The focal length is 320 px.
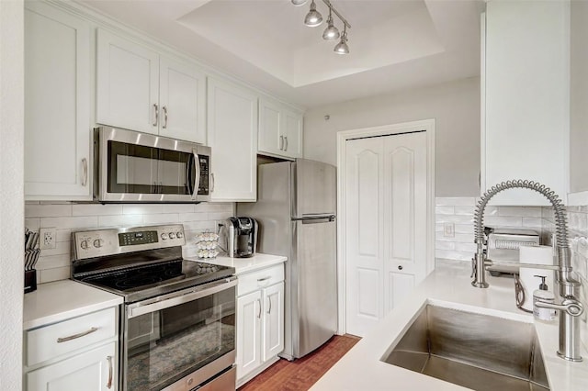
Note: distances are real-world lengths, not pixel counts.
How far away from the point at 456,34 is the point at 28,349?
8.59ft

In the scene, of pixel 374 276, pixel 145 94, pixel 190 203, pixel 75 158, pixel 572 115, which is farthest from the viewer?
pixel 374 276

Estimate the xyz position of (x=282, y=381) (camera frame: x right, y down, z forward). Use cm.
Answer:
(-9, 141, 240)

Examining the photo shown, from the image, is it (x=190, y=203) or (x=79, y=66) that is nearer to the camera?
(x=79, y=66)

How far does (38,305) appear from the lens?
1402mm

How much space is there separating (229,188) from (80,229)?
1.00 meters

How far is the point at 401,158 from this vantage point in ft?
9.57

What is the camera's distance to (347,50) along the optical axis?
2059 mm

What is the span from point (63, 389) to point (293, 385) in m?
1.51

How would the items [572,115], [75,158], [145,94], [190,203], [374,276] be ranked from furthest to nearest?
[374,276] > [190,203] > [145,94] > [75,158] > [572,115]

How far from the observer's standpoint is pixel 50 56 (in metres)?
1.54

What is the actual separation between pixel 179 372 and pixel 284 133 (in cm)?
218

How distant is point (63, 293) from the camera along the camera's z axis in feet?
5.14

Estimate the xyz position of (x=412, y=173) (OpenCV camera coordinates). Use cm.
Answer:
(106, -19, 285)

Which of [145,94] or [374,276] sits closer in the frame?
[145,94]

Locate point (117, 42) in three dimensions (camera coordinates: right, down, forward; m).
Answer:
(-1.01, -0.87, 1.80)

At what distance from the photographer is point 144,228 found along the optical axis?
7.09 feet

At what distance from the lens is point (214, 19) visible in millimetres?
2053

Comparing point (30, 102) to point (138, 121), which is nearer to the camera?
point (30, 102)

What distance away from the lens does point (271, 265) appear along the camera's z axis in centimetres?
256

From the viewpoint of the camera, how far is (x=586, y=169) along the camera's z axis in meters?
1.06

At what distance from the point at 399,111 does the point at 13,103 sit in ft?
8.81

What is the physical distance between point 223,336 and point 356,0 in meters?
2.38
